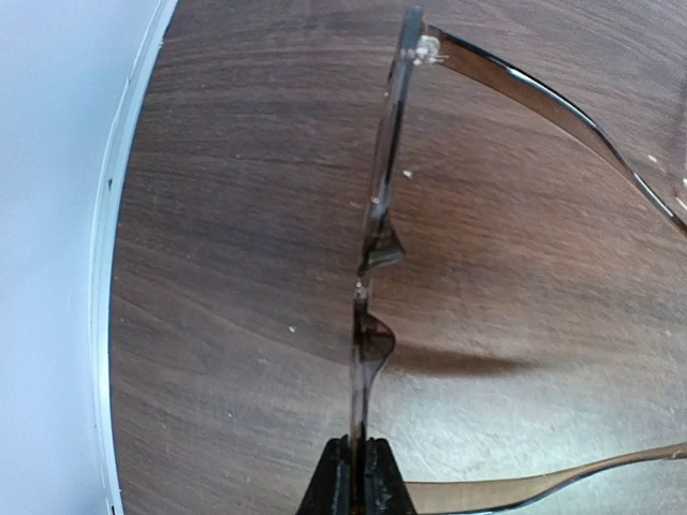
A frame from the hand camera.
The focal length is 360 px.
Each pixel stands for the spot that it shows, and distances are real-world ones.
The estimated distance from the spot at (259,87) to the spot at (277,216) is 2.6 inches.
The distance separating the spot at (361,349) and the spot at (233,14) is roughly 7.4 inches.
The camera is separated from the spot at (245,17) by 6.2 inches.
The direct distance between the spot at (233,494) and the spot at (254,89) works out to 8.6 inches.
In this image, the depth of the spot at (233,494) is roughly 6.8 inches.
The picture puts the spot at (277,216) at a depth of 6.3 inches.
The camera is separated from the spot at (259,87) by 6.2 inches.
